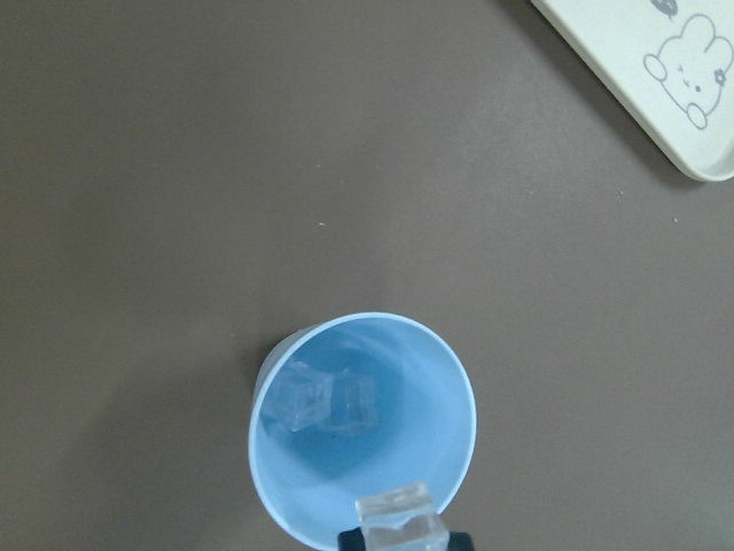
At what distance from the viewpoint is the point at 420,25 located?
10.56 inches

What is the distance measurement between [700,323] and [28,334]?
0.35m

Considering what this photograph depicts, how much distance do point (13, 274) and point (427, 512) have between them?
7.05 inches

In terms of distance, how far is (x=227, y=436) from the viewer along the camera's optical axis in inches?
9.09

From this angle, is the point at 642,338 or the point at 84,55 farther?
the point at 642,338

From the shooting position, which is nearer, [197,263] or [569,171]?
[197,263]

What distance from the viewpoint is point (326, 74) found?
0.25 m

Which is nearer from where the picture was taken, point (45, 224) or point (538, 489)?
point (45, 224)

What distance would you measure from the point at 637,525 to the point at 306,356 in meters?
0.21

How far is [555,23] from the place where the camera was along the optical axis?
0.29 m

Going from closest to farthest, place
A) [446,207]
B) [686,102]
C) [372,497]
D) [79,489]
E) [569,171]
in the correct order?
1. [372,497]
2. [79,489]
3. [446,207]
4. [569,171]
5. [686,102]

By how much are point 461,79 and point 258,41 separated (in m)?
0.10

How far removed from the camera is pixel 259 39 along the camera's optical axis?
243 mm

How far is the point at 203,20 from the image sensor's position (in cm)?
23.5

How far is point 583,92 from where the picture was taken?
0.975ft

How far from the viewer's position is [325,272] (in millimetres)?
248

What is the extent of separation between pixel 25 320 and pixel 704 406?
35.6 cm

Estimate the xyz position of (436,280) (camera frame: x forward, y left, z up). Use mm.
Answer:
(265, -34, -1)

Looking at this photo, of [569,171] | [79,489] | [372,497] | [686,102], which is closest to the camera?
[372,497]

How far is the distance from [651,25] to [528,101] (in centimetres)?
10.2

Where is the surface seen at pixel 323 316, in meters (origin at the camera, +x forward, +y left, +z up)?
(0.247, 0.020, -0.017)

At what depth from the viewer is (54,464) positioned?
0.21 metres

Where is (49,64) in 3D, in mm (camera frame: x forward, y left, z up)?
(216, 129, 87)
